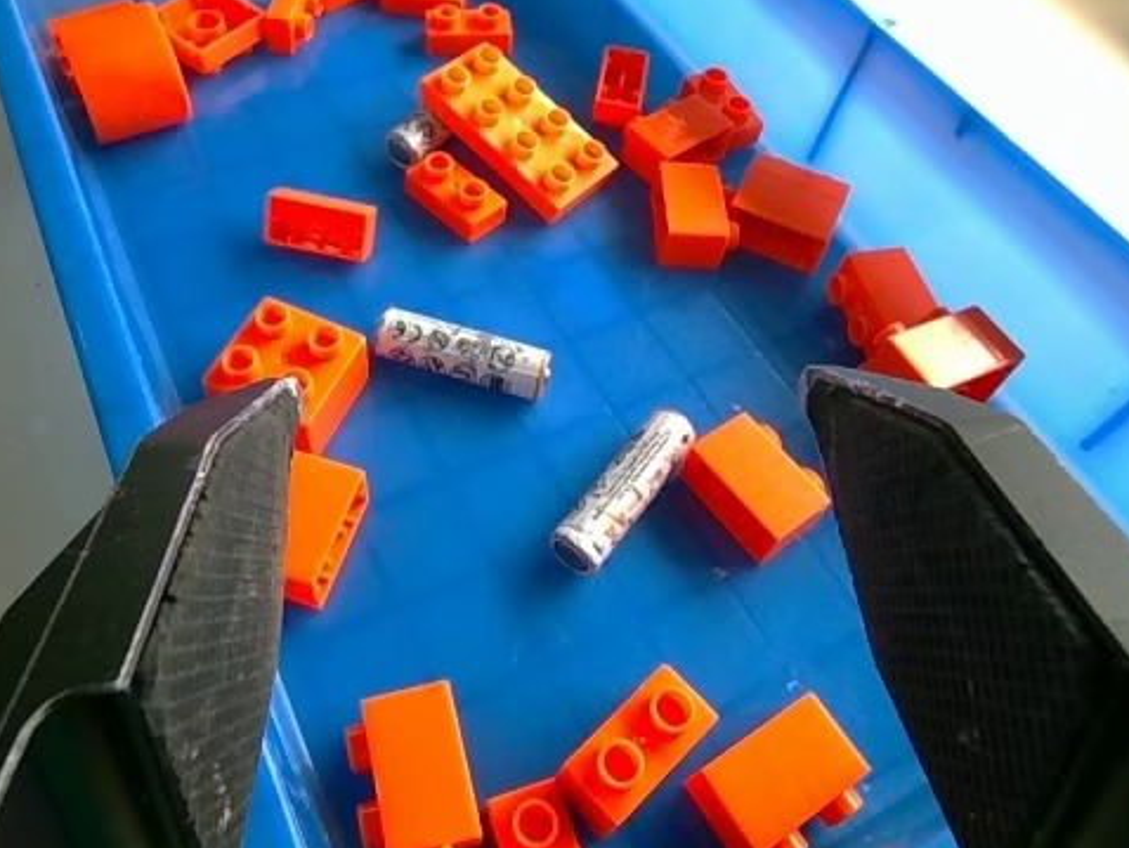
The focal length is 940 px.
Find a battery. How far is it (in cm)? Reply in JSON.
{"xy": [650, 459], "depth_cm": 21.8}
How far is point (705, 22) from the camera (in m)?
0.300
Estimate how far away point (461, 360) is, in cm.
23.4
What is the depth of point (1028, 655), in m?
0.064
